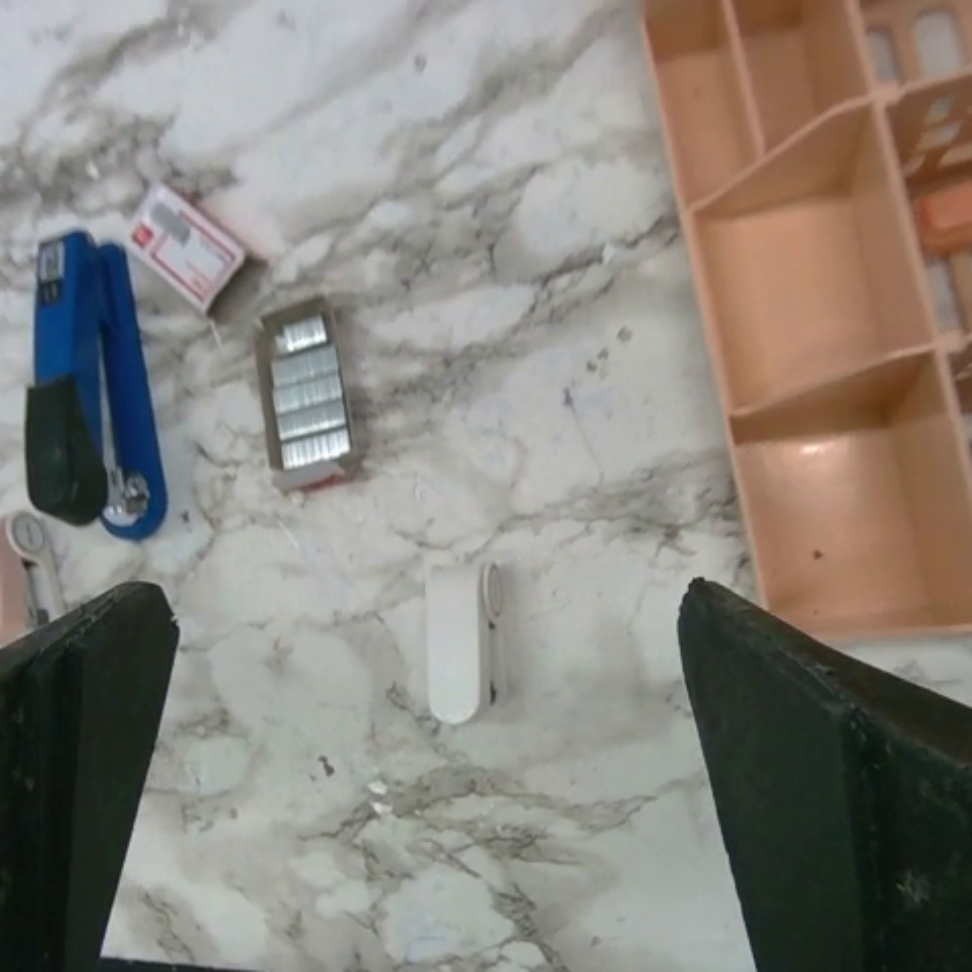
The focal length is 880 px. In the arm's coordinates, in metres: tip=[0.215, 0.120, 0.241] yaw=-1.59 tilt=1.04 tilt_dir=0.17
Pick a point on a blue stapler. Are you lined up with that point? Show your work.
Blue stapler: at (92, 446)
Spot straight below the gripper: (612, 605)
Offset right in the image ≈ -0.221 m
Offset up in the image ≈ 0.073 m
Image right, in the arm's axes = (cos(yaw), sin(yaw)) = (cos(-1.59), sin(-1.59)) = (-0.019, -1.000)
Image up, in the arm's axes = (-sin(yaw), cos(yaw)) = (1.000, -0.019)
Move = offset right · image right + offset up · image up = -0.221 · (-0.019, -1.000) + 0.073 · (1.000, -0.019) = (0.077, 0.220) m
New position = tip + move = (0.215, 0.120) + (0.077, 0.220) = (0.292, 0.340) m
Length of the move = √(0.077² + 0.220²) = 0.233 m
Lined up (within 0.02 m)? 0.233 ≥ 0.02, so no
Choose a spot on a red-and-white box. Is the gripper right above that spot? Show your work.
Red-and-white box: at (177, 241)
Spot straight below the gripper: (612, 605)
Offset right in the image ≈ -0.199 m
Offset up in the image ≈ 0.176 m
Image right, in the arm's axes = (cos(yaw), sin(yaw)) = (cos(-1.59), sin(-1.59)) = (-0.019, -1.000)
Image up, in the arm's axes = (-sin(yaw), cos(yaw)) = (1.000, -0.019)
Move = offset right · image right + offset up · image up = -0.199 · (-0.019, -1.000) + 0.176 · (1.000, -0.019) = (0.180, 0.196) m
New position = tip + move = (0.215, 0.120) + (0.180, 0.196) = (0.395, 0.316) m
Length of the move = √(0.180² + 0.196²) = 0.266 m
Lined up (within 0.02 m)? 0.266 ≥ 0.02, so no
